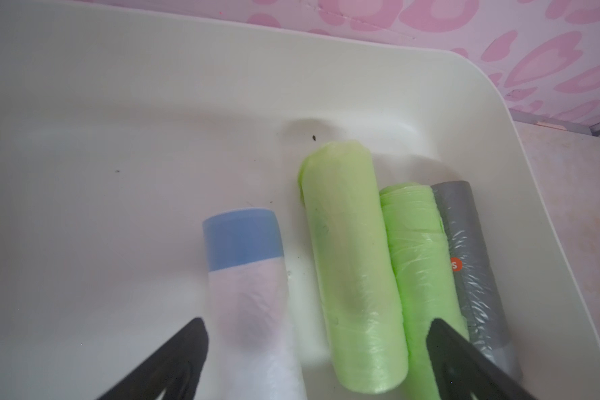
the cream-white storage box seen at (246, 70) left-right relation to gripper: Left.
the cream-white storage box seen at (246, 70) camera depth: 5.6 in.
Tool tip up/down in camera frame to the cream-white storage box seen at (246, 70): Up.
